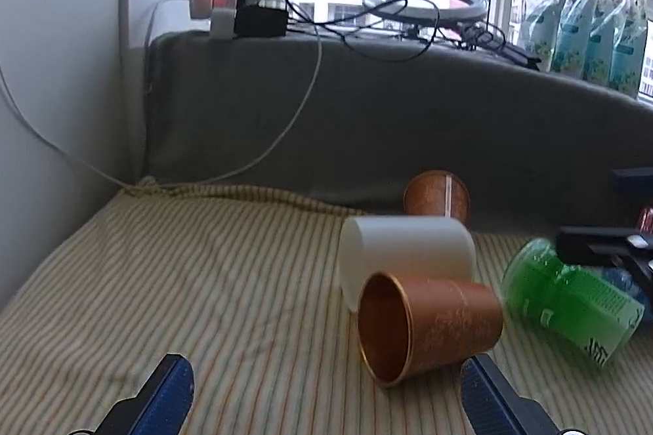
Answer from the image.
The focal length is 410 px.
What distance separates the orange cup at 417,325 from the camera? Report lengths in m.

0.227 m

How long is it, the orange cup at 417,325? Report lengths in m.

0.100 m

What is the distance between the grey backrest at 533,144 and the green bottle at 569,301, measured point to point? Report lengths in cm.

26.6 cm

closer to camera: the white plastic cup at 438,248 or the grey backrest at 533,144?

the white plastic cup

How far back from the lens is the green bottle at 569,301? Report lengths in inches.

10.7 in

